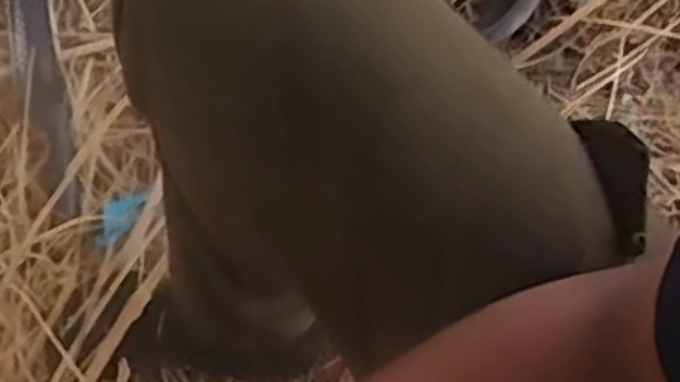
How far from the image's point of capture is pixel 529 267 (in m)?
0.41

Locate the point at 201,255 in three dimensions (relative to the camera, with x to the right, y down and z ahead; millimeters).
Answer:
(-99, 45, 659)

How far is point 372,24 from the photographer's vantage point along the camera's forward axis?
0.40m

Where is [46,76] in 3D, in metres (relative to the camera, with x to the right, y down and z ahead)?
(-0.275, -0.108, 0.859)

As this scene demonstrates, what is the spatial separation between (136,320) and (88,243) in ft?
0.38

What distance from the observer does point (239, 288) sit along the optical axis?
668 mm

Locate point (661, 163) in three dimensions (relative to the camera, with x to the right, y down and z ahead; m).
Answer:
(0.272, -0.024, 0.782)

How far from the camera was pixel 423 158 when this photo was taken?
1.330ft

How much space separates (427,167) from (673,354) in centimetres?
13.5

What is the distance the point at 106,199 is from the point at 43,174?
0.197 ft

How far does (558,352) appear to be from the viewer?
0.38m

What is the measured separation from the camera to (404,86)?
401 mm

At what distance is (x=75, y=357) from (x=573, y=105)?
465mm

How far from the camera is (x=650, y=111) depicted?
787mm

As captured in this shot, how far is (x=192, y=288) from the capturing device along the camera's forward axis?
0.68 metres

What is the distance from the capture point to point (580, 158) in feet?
1.43

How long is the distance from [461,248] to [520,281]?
1.16 inches
